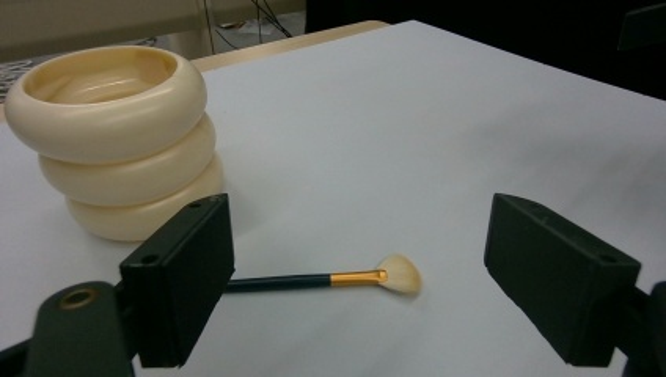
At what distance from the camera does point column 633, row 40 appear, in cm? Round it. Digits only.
23
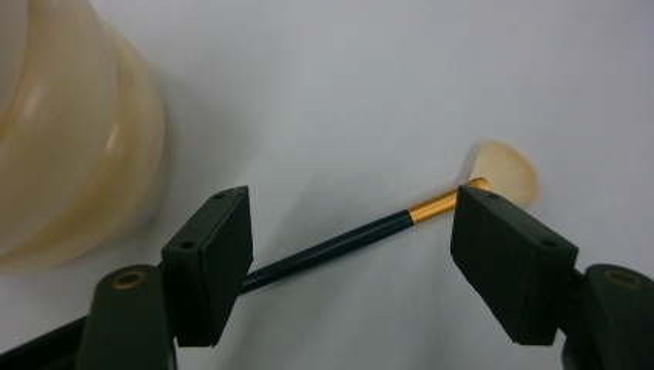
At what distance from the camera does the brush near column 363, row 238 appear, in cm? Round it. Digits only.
13
